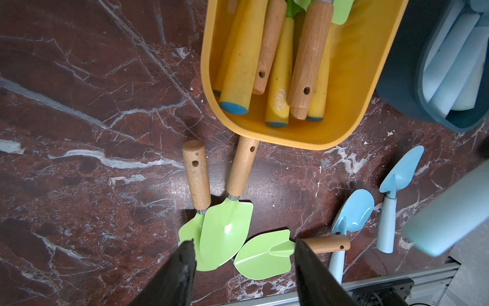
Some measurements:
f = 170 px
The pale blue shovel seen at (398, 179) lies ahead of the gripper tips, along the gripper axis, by 193 millimetres.
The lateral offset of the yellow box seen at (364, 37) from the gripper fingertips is 127 millimetres to the right.
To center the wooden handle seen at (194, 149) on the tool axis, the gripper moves 48 millimetres to the left and 14 millimetres up.
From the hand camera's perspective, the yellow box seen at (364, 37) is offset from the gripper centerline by 108 millimetres up.
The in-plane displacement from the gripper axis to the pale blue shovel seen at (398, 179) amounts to 279 millimetres to the right and 92 millimetres down.
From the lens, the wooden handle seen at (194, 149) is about 168 millimetres away.
